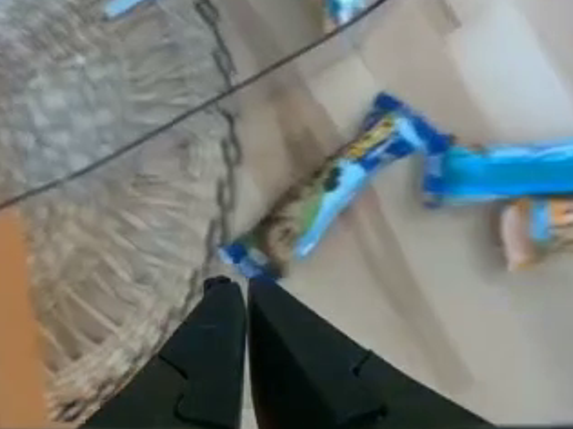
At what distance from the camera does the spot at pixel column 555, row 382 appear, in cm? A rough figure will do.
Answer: 34 centimeters
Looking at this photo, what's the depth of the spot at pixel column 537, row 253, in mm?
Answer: 334 millimeters
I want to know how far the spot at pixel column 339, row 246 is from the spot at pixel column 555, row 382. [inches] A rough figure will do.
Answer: 5 inches
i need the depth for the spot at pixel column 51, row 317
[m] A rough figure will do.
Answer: 0.34 meters
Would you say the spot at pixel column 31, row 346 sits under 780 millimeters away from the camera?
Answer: yes
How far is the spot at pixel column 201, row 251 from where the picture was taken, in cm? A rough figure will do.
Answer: 34 centimeters
